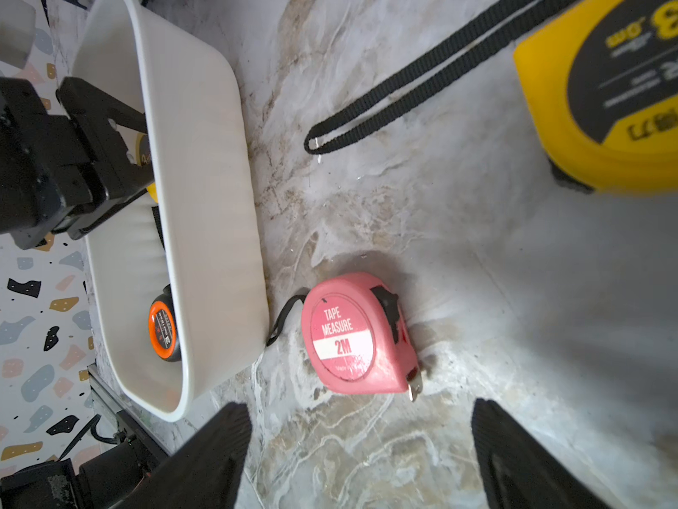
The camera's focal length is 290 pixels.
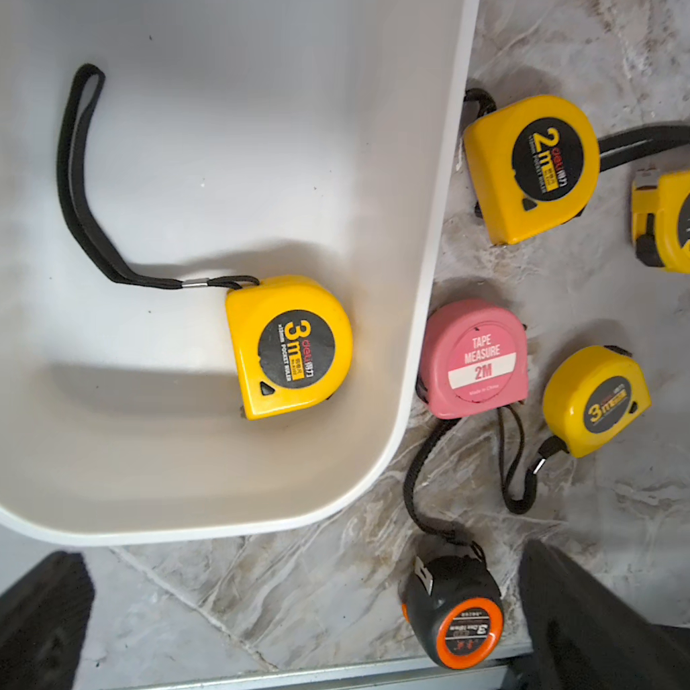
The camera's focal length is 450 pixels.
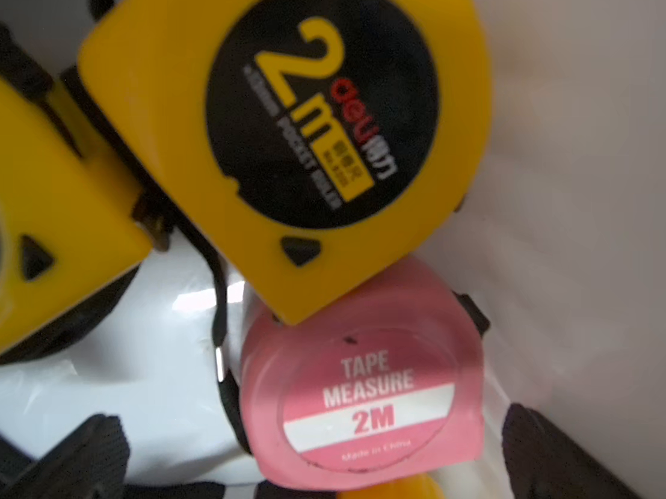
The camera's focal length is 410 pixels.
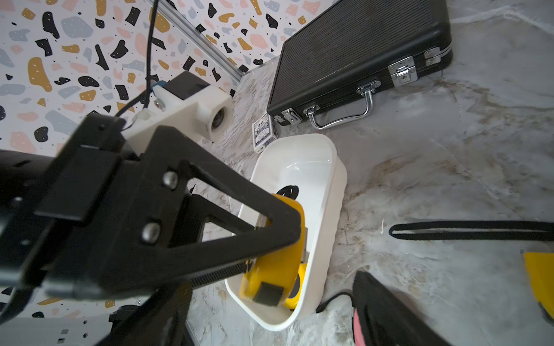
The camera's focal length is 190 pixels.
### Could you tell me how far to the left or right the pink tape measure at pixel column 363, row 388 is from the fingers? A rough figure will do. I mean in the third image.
right 11 mm

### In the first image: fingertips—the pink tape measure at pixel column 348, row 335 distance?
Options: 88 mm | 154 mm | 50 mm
50 mm

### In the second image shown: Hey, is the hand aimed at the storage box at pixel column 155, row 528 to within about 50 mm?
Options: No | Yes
No

